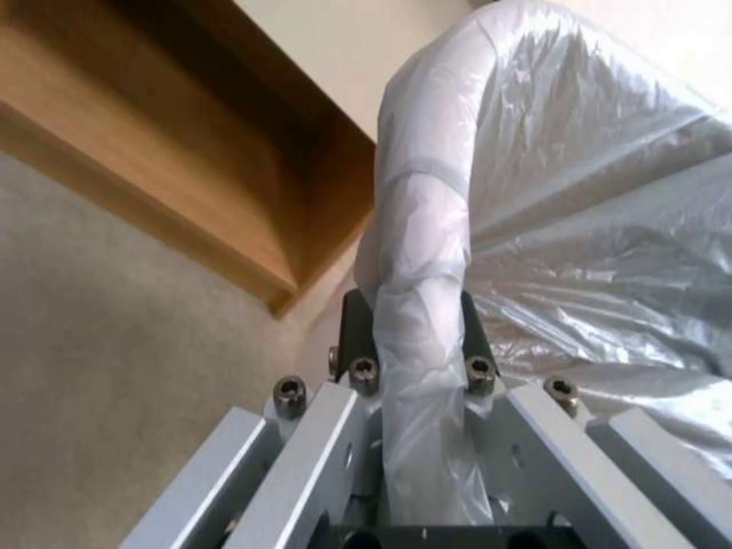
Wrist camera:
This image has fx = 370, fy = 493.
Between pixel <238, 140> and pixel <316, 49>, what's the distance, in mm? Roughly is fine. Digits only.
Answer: 272
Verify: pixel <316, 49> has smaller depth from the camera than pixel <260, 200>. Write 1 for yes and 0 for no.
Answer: 1
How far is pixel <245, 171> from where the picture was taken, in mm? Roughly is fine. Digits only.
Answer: 537
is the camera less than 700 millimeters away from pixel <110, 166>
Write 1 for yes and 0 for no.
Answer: 1
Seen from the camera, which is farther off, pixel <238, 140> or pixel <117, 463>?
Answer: pixel <238, 140>
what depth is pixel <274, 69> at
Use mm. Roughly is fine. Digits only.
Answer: 645
